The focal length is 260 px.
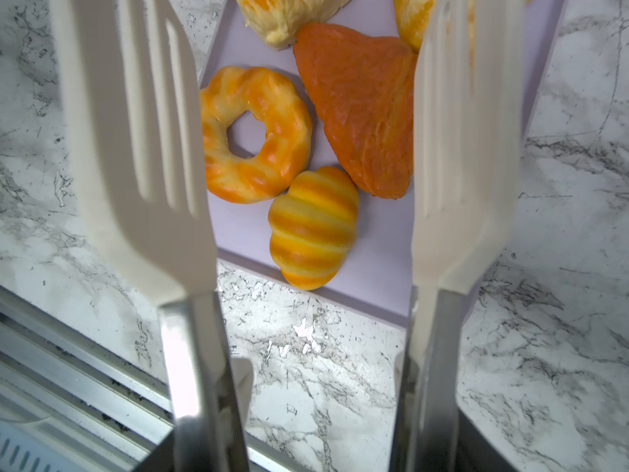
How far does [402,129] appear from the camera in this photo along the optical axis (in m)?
0.189

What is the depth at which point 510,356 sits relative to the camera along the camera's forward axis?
214 mm

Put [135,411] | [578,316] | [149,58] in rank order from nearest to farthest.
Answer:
[149,58], [578,316], [135,411]

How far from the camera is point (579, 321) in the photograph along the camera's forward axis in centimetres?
20.8

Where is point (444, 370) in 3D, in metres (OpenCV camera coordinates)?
(0.030, 0.029, 0.060)

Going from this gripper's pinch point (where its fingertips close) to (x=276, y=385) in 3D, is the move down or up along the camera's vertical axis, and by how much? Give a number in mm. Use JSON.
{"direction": "down", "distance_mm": 74}

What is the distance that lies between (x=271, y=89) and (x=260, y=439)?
0.899 ft

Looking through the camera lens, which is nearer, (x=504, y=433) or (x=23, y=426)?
(x=504, y=433)

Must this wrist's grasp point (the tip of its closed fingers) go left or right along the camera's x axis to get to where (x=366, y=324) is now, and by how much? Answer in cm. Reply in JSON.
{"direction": "right", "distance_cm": 4.1}

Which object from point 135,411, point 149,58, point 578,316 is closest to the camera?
point 149,58

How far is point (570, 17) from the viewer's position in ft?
0.672

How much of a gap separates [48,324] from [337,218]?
286mm

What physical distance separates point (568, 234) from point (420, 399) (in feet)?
0.784

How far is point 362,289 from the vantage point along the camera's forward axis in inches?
8.82

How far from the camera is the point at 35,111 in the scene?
0.849 ft

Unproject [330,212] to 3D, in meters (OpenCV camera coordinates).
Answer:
(0.011, -0.016, 0.186)

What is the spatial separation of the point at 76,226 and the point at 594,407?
0.469 m

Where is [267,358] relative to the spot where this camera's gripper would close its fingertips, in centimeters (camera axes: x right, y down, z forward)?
(-4.4, 5.3, 14.0)

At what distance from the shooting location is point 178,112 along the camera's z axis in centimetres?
6.8

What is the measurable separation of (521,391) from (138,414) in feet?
1.085

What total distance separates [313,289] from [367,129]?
126 mm

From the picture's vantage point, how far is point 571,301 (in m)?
0.208

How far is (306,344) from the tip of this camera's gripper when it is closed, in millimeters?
143

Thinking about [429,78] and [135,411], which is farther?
[135,411]

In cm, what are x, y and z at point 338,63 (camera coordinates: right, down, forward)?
(1.8, -11.7, 18.6)

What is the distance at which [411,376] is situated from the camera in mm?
64

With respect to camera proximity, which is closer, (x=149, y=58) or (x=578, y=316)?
(x=149, y=58)
